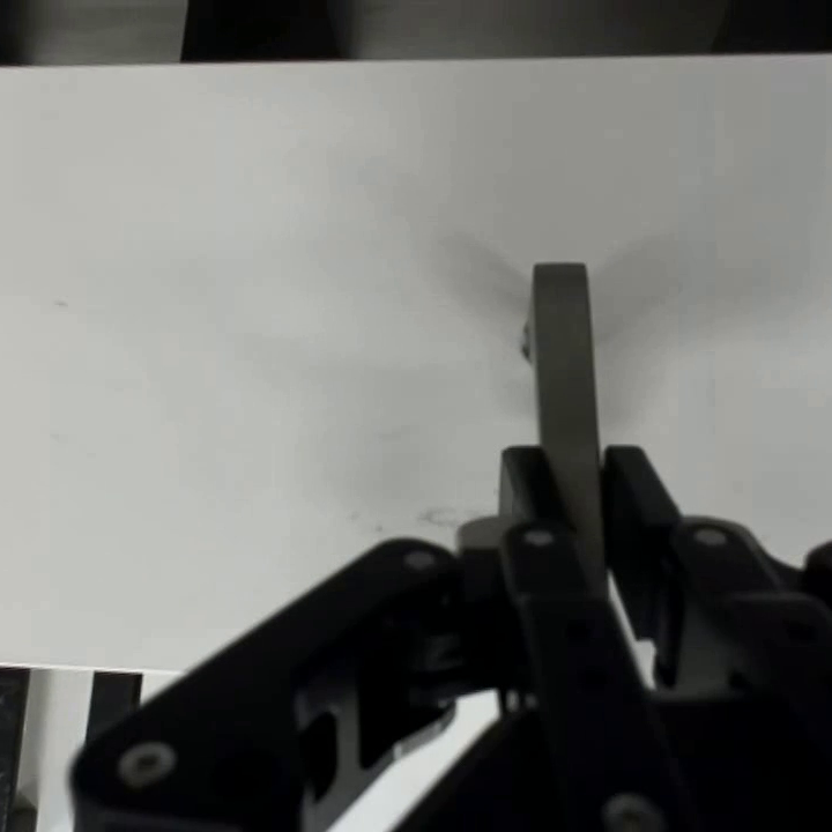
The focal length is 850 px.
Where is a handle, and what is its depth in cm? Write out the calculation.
Location: (563, 357)
Endpoints: (537, 421), (597, 418)
Span in pixels = √((597 - 537)² + (421 - 418)²) = 60 px
Actual span ≈ 1.2 cm
Depth = focal length · actual span / span in pixels = 850 · 1.2 / 60 = 17.0 cm
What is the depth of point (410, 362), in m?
0.211
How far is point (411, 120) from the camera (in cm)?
22.5
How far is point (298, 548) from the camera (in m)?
0.200
